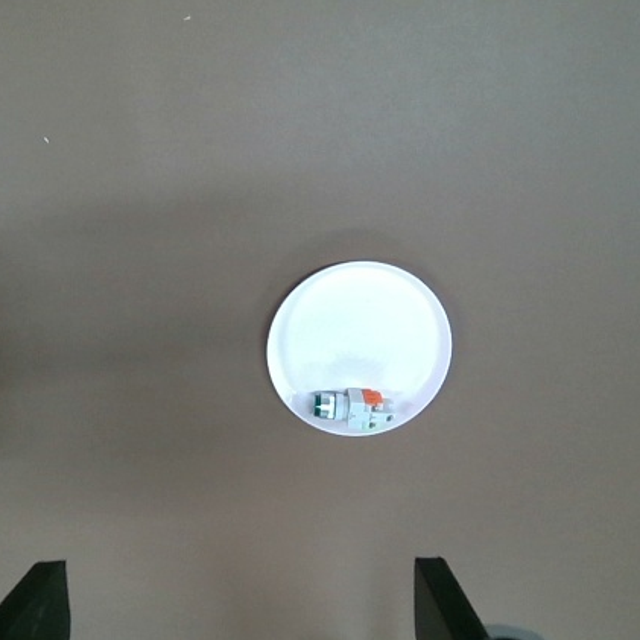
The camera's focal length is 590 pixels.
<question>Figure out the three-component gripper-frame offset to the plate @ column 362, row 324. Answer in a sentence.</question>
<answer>The displacement from the fingertips to the plate @ column 362, row 324 in the end-effector frame is 10 cm right, 4 cm up and 44 cm forward.</answer>
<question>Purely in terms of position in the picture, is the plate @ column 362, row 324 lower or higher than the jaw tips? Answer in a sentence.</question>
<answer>In the picture, the plate @ column 362, row 324 appears higher than the jaw tips.</answer>
